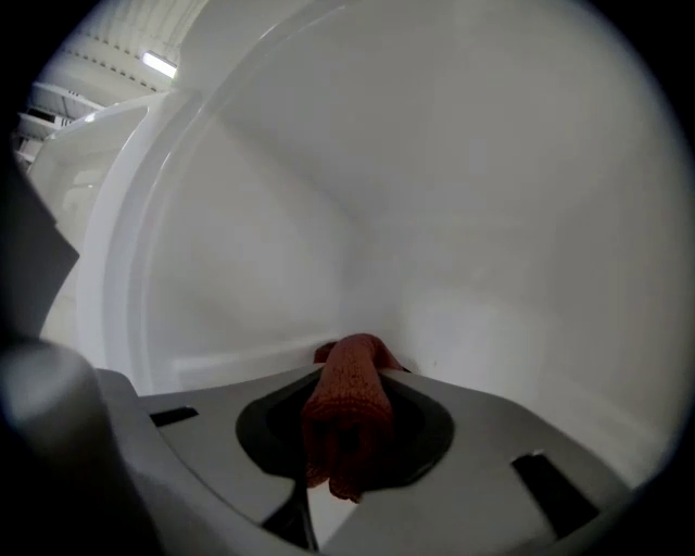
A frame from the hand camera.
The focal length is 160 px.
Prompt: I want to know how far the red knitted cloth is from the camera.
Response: Depth: 0.053 m.

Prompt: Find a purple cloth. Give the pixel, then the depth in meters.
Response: I don't see any purple cloth in this image.

